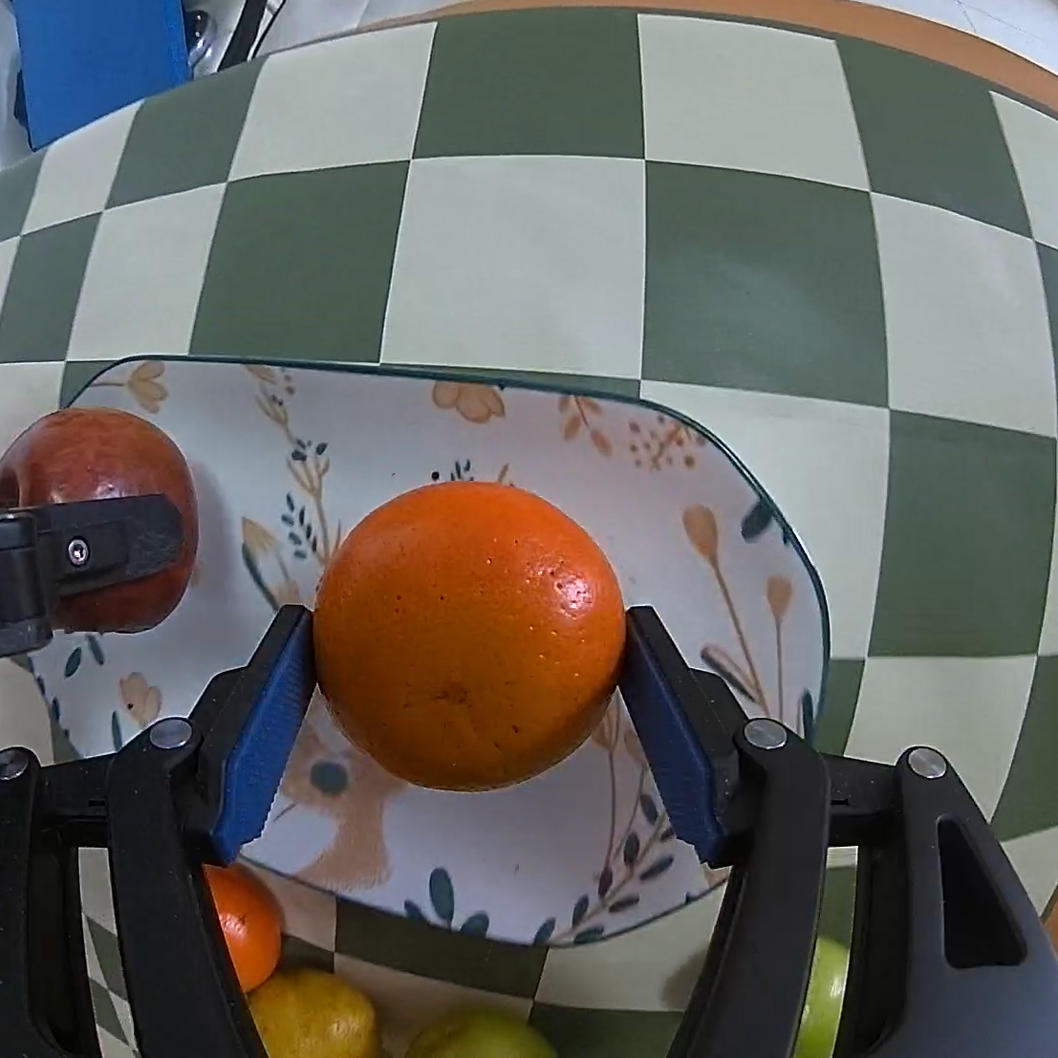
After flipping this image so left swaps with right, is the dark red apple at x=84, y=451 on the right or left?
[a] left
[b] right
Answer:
b
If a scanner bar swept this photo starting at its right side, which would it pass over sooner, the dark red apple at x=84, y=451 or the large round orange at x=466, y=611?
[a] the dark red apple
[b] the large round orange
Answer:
b
